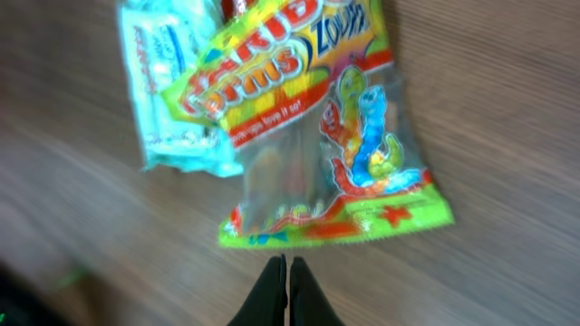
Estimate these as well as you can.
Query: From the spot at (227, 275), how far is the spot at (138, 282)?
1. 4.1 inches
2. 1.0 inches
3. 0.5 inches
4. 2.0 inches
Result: 1
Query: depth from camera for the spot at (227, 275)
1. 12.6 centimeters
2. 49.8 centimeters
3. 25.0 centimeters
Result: 3
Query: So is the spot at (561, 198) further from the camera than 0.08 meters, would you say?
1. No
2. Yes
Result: 2
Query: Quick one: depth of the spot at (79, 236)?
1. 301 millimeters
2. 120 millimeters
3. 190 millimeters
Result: 1
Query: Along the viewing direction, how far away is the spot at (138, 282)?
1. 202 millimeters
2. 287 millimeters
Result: 2
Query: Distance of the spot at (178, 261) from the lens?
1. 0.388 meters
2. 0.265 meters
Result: 2
